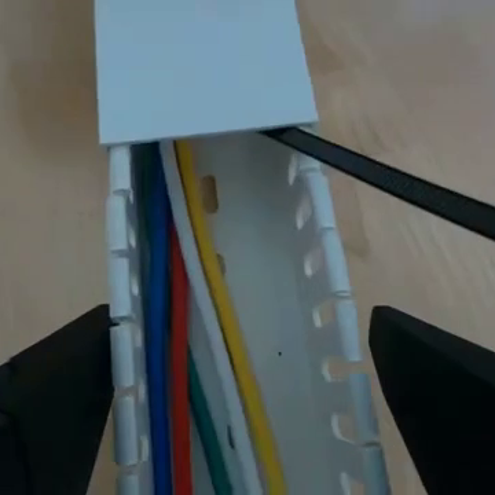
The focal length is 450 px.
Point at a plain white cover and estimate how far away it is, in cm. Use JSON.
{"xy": [202, 69], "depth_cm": 10.9}
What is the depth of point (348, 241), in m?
0.144
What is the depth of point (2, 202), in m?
0.154
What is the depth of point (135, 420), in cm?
8.9
